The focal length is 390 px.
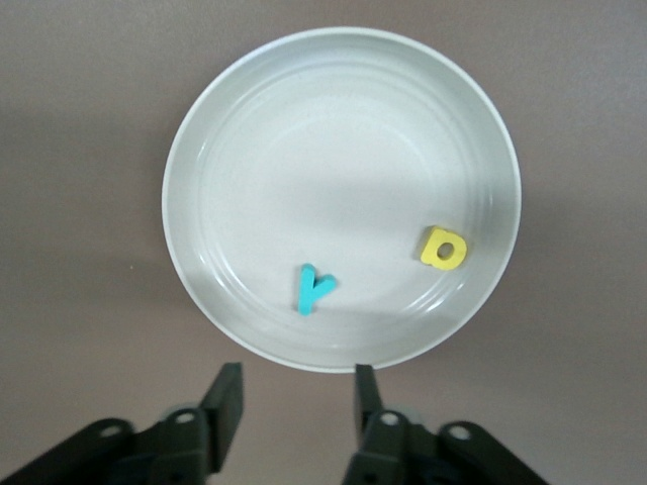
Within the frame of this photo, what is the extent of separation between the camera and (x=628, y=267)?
0.846ft

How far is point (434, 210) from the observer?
0.24 metres

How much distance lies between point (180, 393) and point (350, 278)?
15.9 cm

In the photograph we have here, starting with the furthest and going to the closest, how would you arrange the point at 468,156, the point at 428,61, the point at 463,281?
the point at 463,281 > the point at 468,156 > the point at 428,61

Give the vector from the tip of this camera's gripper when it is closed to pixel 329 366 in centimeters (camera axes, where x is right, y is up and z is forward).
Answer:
(1.3, -2.1, 9.3)

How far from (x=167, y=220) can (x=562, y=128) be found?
0.23m

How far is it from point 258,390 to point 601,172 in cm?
27.2

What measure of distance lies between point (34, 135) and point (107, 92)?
0.172 feet

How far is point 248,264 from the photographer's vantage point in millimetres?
249

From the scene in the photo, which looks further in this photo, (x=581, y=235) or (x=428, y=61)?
(x=581, y=235)

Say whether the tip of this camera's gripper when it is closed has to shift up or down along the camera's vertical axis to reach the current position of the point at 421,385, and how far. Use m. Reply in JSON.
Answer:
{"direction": "down", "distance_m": 0.046}

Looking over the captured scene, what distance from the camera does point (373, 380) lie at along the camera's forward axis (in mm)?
143

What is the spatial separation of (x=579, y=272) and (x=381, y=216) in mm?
142

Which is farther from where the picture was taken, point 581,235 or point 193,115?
point 581,235

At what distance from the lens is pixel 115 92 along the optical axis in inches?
8.59

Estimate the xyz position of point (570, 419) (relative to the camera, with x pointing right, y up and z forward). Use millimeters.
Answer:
(191, -138, 303)

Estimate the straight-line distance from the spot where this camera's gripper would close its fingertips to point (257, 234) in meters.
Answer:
0.11

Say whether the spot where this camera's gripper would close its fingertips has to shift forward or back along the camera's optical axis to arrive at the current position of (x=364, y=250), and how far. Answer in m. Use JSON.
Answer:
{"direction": "forward", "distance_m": 0.083}

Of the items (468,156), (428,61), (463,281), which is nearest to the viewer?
(428,61)

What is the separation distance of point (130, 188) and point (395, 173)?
0.526 feet

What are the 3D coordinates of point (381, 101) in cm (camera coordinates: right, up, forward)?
(3.0, 7.8, 21.3)

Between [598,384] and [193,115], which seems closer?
[193,115]

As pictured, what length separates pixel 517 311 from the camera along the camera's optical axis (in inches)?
10.59

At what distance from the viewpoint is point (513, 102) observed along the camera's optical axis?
0.22 meters

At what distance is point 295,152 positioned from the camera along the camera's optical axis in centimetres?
22.5

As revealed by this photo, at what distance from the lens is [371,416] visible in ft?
0.39

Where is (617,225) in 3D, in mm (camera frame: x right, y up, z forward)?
(186, 12, 248)
